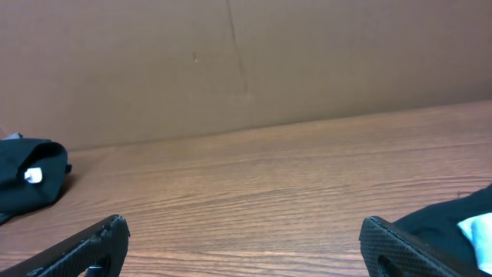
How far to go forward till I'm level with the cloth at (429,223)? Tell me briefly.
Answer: 0.149m along the approach axis.
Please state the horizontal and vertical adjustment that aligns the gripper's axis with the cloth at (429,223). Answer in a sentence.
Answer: You'd move 0.214m to the right and 0.139m down.
